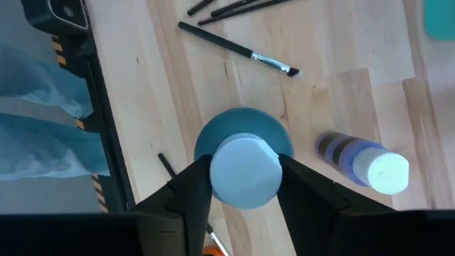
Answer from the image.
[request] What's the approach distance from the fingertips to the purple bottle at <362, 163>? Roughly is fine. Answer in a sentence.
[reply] Measured along the approach axis, the fingertips are short of the purple bottle at <362, 163> by 4 cm.
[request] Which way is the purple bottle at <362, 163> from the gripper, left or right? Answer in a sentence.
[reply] With respect to the fingers, the purple bottle at <362, 163> is located on the right.
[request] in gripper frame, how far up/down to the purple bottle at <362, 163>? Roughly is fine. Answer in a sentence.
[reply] The up/down move of the end effector in its own frame that lines it up with the purple bottle at <362, 163> is 2 cm down.
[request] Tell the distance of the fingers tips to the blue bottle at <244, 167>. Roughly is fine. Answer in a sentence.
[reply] Distance from the claw tips to the blue bottle at <244, 167> is estimated at 2 cm.
